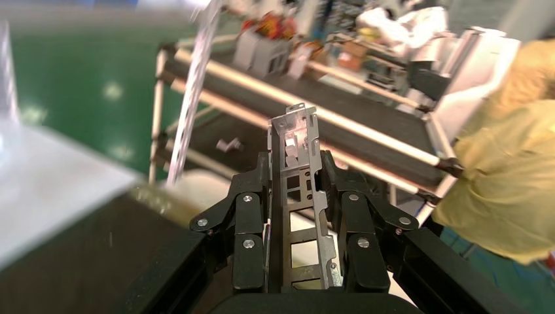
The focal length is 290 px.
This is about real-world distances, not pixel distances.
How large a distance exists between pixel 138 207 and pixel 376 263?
1.411ft

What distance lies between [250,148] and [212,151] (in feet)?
0.661

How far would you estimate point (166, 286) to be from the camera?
81mm

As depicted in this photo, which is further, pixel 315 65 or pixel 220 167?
pixel 315 65

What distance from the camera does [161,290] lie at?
79mm

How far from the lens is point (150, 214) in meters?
0.424

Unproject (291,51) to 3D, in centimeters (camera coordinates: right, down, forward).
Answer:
(6.3, -51.4, 133.8)

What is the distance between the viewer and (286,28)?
1.230 meters

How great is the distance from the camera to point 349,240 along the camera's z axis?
9.4cm

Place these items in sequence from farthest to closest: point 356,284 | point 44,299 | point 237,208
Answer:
1. point 44,299
2. point 237,208
3. point 356,284

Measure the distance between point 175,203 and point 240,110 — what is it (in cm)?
52.4

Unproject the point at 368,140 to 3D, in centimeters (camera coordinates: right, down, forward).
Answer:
(28.4, -6.1, 89.2)

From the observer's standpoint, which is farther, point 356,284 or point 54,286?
point 54,286

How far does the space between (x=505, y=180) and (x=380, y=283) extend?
3.747 feet

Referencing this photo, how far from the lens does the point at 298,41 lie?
1327 mm

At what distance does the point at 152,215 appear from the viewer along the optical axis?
1.386 feet

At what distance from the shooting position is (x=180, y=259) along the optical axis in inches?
3.49

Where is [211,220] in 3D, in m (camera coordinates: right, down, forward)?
(-0.025, 0.023, 0.107)

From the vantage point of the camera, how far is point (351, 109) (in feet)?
3.628

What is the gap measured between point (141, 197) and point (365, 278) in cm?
44.0

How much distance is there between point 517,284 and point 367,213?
7.911 feet

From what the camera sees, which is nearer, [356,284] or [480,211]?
[356,284]

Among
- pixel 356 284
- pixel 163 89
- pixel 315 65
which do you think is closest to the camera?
pixel 356 284
